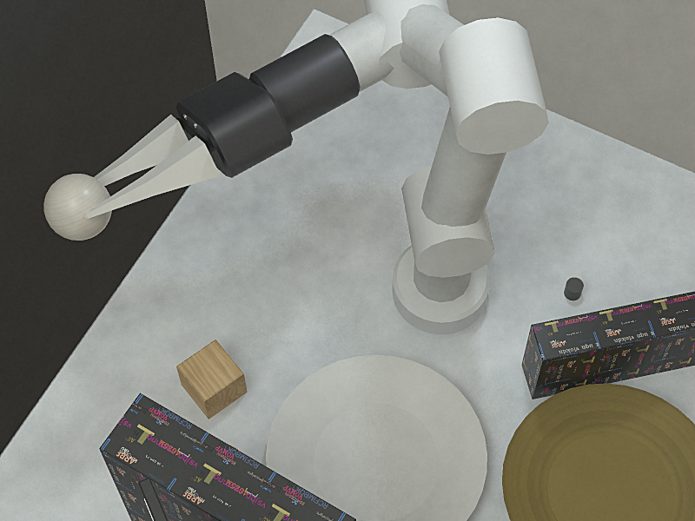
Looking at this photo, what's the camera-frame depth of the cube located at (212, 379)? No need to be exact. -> 1.3 m
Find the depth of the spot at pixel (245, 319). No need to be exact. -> 1.4 m
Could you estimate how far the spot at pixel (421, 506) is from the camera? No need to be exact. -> 1.3 m
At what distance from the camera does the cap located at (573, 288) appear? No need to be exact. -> 1.4 m
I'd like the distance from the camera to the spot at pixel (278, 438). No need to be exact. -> 1.3 m
